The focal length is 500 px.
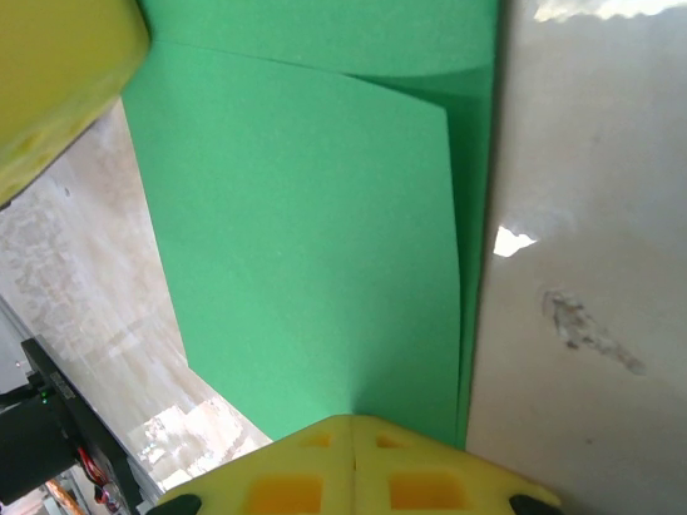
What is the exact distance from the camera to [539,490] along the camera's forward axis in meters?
0.063

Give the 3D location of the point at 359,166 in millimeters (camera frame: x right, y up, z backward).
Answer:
(2, 12, -64)

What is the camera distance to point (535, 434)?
0.061m

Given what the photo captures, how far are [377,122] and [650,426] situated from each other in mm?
44

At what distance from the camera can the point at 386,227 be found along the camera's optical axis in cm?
6.5

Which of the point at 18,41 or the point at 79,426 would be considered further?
the point at 79,426

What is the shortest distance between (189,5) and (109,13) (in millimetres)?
15

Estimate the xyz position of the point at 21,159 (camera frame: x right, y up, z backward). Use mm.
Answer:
(-55, 17, -85)

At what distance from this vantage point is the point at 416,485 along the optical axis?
70 millimetres

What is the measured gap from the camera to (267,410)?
117mm

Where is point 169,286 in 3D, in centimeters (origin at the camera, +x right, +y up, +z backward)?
(-4.7, -0.8, -13.4)

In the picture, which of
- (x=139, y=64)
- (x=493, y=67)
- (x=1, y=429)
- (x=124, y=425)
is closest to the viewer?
(x=493, y=67)

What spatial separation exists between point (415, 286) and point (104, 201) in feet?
0.386

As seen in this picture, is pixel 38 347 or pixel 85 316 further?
pixel 38 347

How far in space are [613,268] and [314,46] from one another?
0.043 meters

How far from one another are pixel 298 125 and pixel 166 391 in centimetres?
14.4

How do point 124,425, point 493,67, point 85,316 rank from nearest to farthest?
point 493,67, point 85,316, point 124,425

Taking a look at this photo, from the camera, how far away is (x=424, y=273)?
0.063 m

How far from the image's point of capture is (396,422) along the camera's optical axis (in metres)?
0.082

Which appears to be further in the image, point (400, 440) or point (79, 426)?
point (79, 426)

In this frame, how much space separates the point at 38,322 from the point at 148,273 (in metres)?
0.280

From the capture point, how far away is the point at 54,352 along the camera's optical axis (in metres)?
0.359

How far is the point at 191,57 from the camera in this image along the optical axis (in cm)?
8.2
